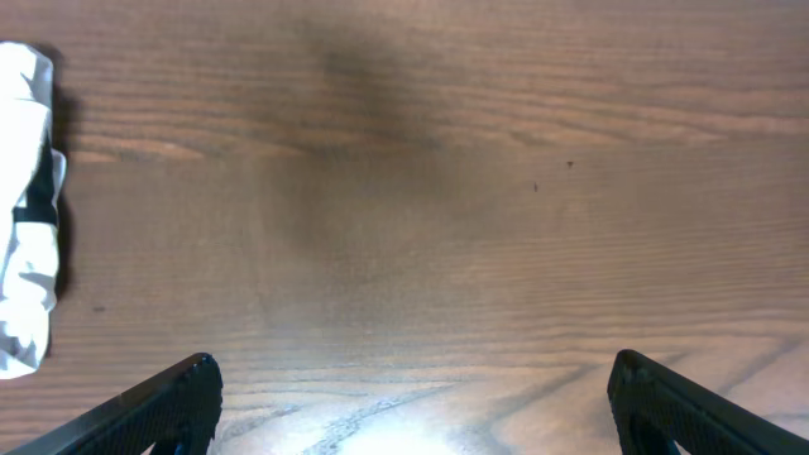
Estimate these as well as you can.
Tell me the sideways distance I'd have to cover to line up with the white cloth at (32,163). Left 0.232 m.
How far forward is the white cloth, measured from the fingertips along where the gripper points? 0.171 m.
